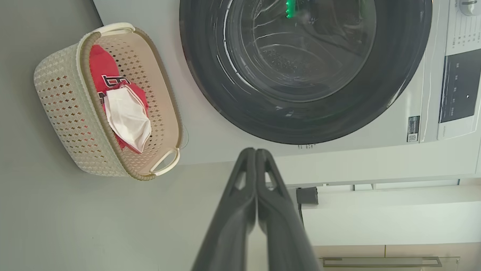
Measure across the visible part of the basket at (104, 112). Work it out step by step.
Physical size ≈ 23.7 cm
Edges: (57, 134), (168, 84)
Size in pixels = √((168 - 57)² + (134 - 84)²) = 122 px
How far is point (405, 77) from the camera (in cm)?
48.5
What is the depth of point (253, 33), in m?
0.55
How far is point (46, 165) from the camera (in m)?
0.44
